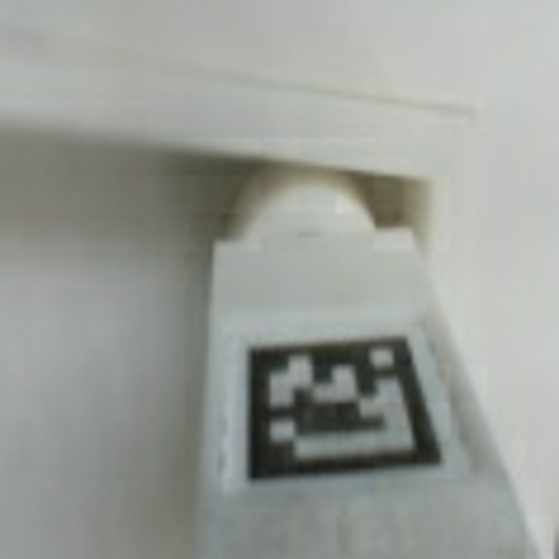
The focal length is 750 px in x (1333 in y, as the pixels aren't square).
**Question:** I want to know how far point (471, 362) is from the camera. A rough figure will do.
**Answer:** 13cm, roughly.

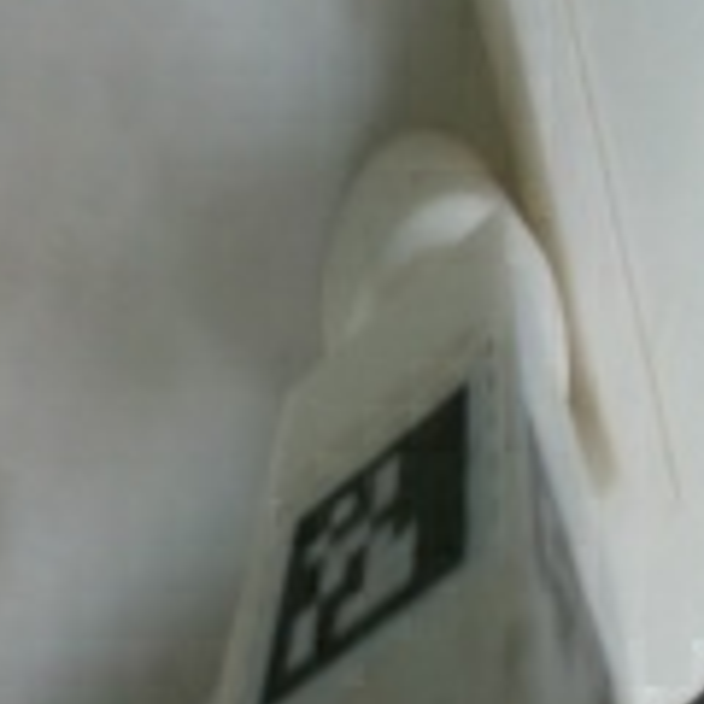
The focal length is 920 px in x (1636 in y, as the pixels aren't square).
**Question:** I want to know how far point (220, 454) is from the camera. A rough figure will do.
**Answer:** 16cm, roughly.

